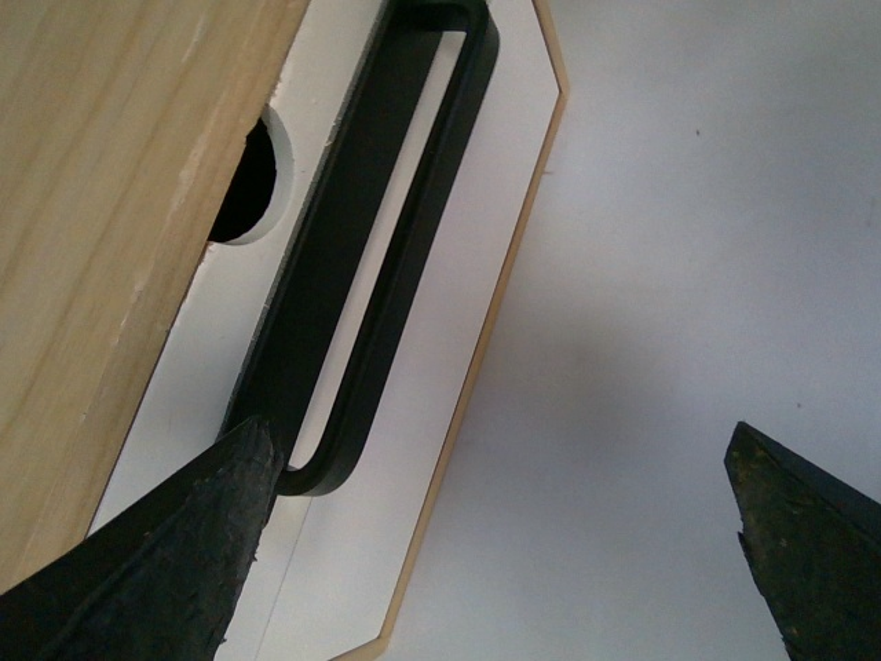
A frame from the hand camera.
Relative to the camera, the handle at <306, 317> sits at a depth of 16.2 cm.
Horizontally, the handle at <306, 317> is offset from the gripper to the left.
